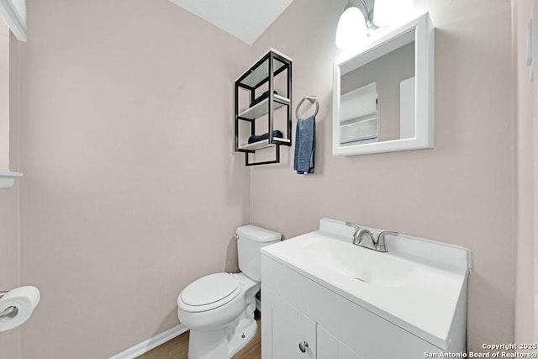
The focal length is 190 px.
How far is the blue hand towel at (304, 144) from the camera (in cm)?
122.4
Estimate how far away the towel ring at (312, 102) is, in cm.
123.1
